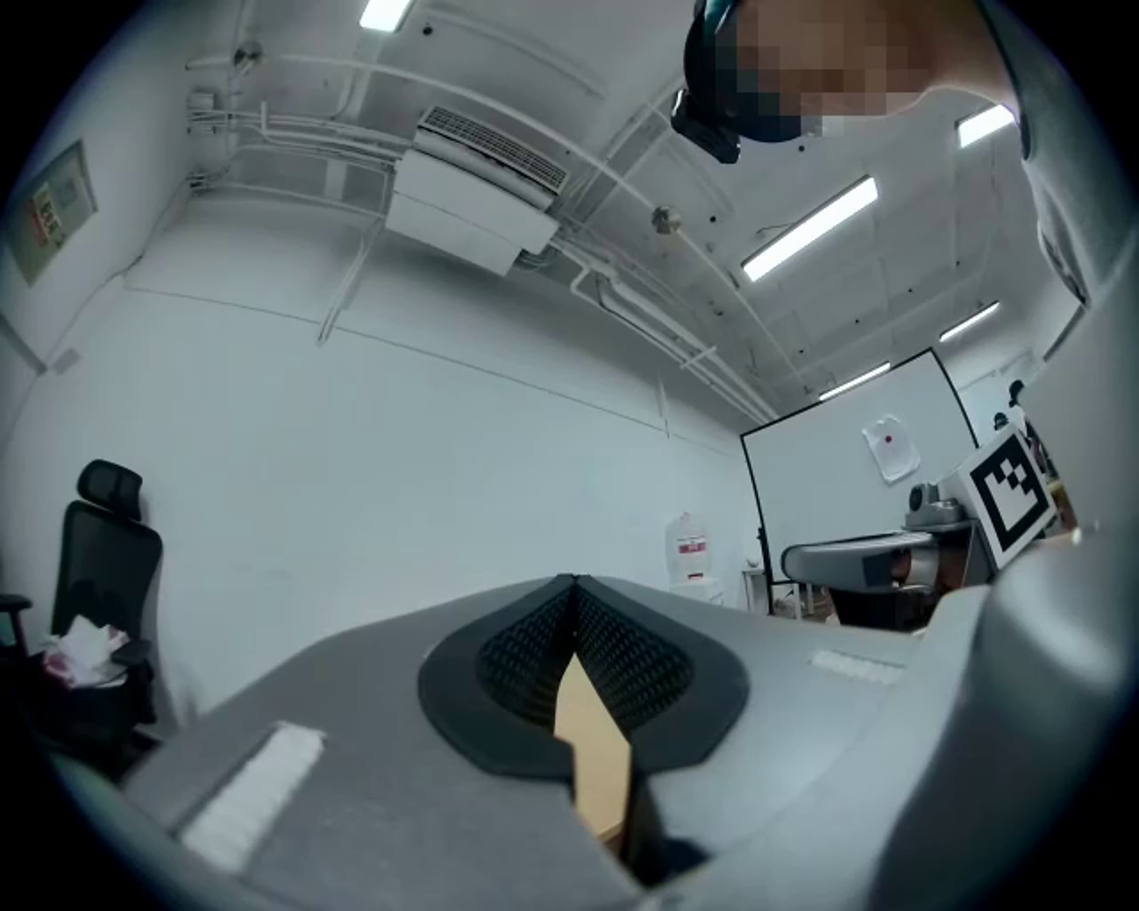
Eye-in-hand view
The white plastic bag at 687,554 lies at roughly 65.7 in from the camera.
